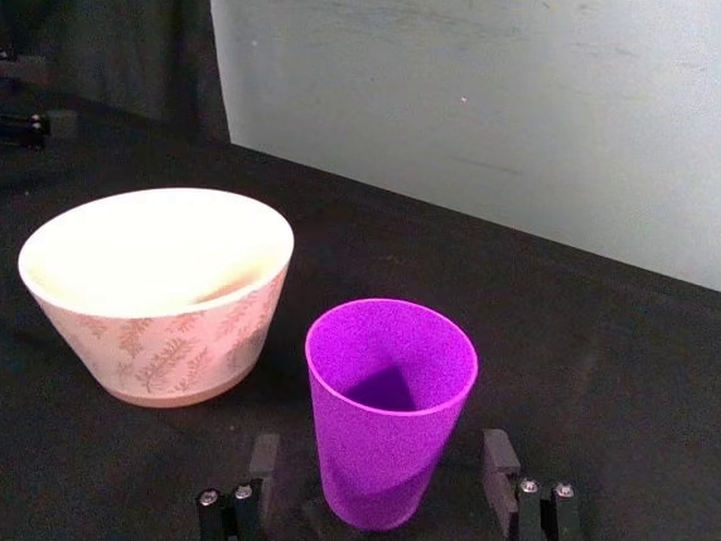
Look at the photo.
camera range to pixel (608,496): 24.2 centimetres
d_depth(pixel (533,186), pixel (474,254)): 32.1 centimetres
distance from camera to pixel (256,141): 97.5 centimetres
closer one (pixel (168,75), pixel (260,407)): Pixel (260,407)
